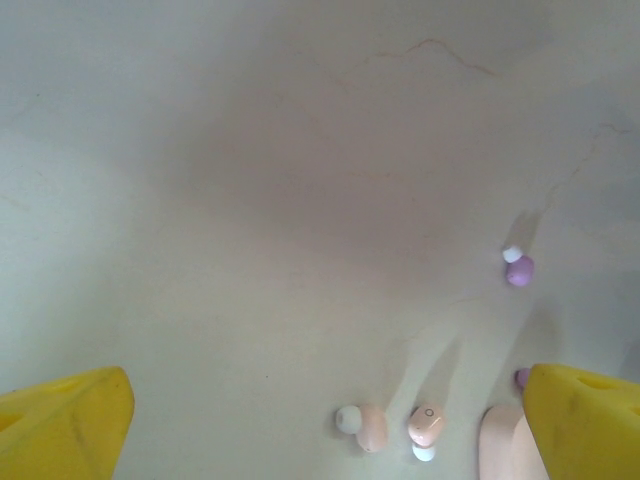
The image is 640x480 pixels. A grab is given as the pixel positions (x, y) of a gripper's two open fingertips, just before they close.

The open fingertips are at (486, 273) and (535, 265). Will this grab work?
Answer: Yes

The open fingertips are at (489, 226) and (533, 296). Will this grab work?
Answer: Yes

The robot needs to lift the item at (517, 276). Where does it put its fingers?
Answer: [[503, 301], [519, 232]]

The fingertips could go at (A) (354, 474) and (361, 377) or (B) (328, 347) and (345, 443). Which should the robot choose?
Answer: A

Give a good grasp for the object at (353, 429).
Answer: [[357, 381], [357, 471]]

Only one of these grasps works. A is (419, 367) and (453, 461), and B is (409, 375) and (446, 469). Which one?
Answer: B

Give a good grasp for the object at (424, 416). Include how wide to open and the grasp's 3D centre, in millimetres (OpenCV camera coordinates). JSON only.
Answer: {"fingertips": [[393, 421], [443, 434]], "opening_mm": 38, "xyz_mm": [52, 99, 205]}

